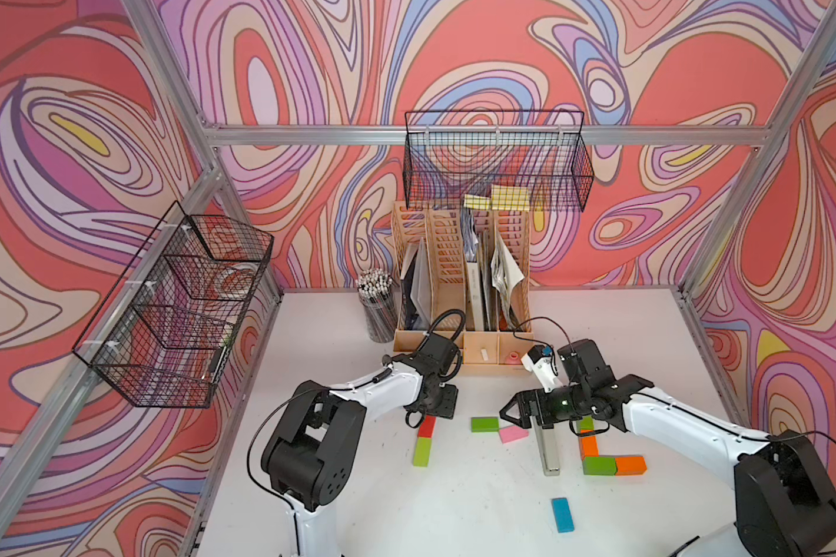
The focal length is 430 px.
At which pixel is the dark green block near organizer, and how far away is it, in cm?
(592, 466), 90.2 cm
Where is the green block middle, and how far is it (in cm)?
(478, 423), 95.9 cm
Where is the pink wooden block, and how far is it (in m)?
(508, 435), 0.940 m
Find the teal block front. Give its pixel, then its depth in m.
(563, 516), 0.832 m
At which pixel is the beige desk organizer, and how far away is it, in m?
(467, 274), 0.876 m
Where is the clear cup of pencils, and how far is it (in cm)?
(377, 291), 97.5 cm
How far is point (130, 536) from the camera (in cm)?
73.0
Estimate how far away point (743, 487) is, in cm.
45.5
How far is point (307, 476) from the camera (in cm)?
50.0
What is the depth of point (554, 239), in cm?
115.8
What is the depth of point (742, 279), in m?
1.037
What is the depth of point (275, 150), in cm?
94.6
